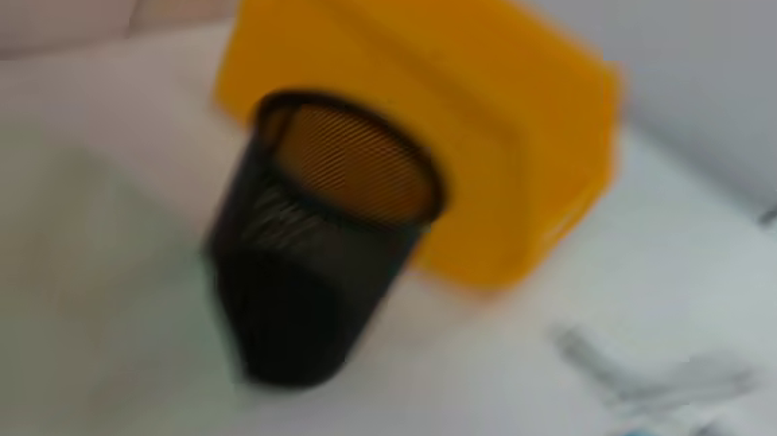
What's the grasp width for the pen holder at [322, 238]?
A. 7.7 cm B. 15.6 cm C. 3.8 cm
A
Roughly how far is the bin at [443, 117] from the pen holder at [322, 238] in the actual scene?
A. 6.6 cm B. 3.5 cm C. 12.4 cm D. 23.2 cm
C
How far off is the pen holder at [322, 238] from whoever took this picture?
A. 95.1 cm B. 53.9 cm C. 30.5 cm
C
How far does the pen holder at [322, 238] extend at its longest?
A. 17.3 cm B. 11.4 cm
B
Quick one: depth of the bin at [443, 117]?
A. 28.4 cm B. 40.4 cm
B
